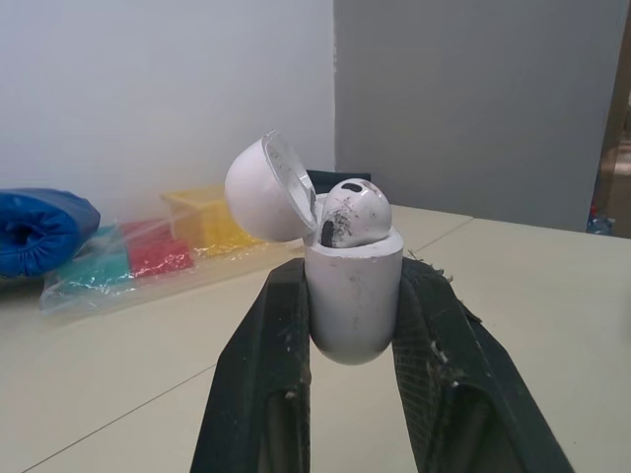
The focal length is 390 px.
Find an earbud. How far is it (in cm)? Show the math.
Location: (356, 212)
Opposite edges: (322, 213), (390, 213)
Span in pixels = 390 - 322 = 68 px
True span ≈ 1.4 cm
Distance = focal length × true span / span in pixels = 390 × 1.4 / 68 = 8.0 cm
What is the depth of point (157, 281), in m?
0.445
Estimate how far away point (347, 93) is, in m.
0.880
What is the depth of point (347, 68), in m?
0.860
